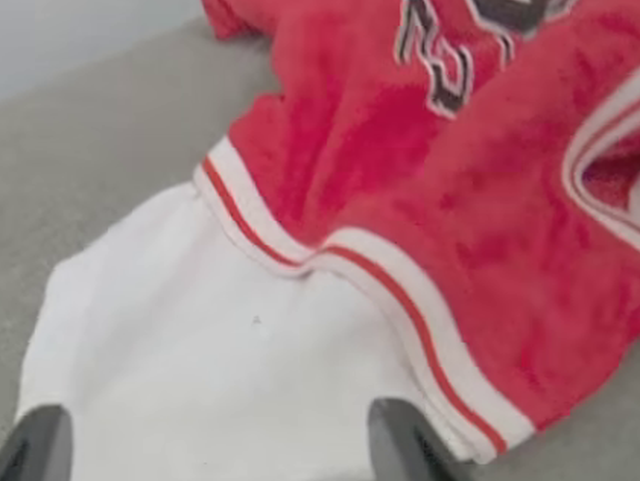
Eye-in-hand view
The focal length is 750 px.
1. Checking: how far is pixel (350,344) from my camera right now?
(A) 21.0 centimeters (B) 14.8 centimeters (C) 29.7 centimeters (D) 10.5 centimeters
A
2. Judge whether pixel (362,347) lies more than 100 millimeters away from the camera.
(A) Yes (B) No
A
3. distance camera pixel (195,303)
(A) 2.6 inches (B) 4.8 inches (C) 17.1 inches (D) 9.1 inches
D
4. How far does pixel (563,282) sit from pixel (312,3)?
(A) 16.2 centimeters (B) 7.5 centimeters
A
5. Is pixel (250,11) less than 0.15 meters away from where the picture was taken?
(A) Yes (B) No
B
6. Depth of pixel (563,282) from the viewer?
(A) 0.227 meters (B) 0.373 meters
A
